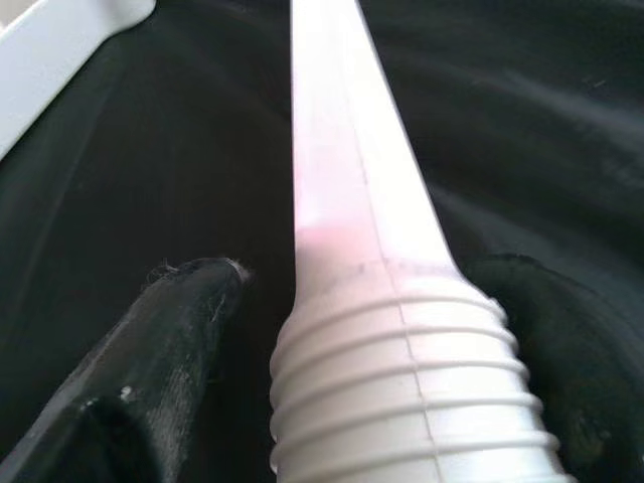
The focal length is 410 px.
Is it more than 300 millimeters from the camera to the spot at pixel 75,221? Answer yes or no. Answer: No.
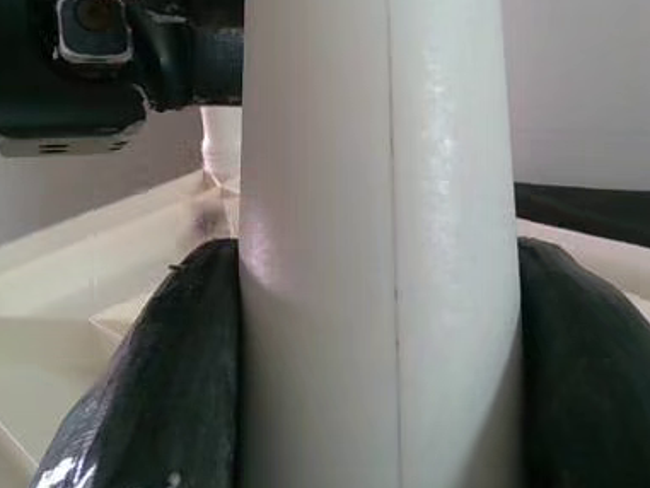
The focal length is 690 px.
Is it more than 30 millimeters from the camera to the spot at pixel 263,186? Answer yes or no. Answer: Yes.
